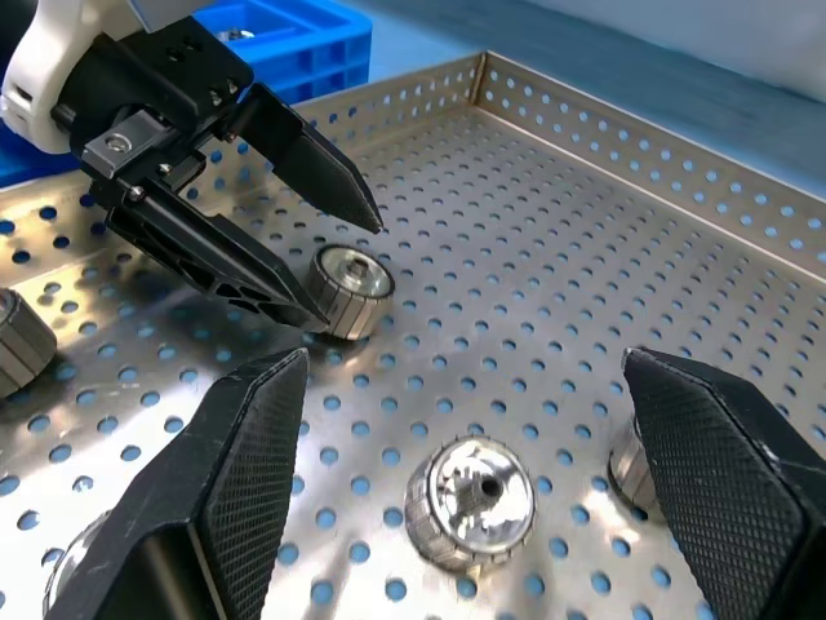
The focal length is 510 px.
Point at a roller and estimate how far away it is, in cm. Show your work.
Pixel: (470, 501)
Opposite edges: (413, 542), (525, 471)
Apparent size = sqrt((525 - 413)^2 + (542 - 471)^2) = 133 px
Real size: about 4.1 cm
Distance = focal length * real size / apparent size = 510 * 4.1 / 133 = 15.7 cm
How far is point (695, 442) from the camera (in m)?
0.078
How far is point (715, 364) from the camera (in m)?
0.237
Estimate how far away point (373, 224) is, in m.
0.229
